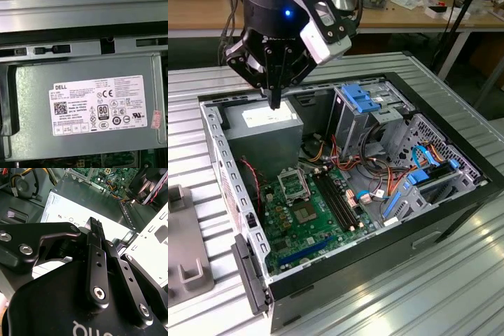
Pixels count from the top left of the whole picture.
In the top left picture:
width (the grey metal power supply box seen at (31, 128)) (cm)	7.5
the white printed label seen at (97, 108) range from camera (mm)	216
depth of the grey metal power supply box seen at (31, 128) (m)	0.213
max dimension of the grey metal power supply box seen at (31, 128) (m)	0.119
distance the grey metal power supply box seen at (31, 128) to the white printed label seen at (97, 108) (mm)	56
